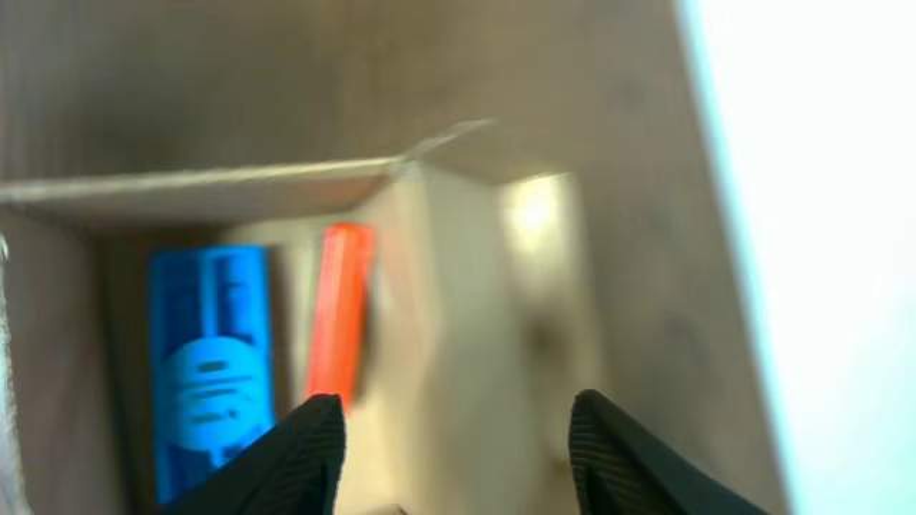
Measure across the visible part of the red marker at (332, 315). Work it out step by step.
Actual span ≈ 2.5 cm
Edge pixels: (316, 313), (363, 319)
Span in pixels = √((363 − 316)² + (319 − 313)²) = 47 px
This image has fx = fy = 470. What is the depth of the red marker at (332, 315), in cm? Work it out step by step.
Distance = focal length × actual span / span in pixels = 470 × 2.5 / 47 = 25.0 cm
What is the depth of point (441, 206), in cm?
31.5
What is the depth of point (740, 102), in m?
0.40
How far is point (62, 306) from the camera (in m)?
0.19
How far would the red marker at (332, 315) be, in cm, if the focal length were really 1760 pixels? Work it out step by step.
Distance = focal length × actual span / span in pixels = 1760 × 2.5 / 47 = 93.6 cm
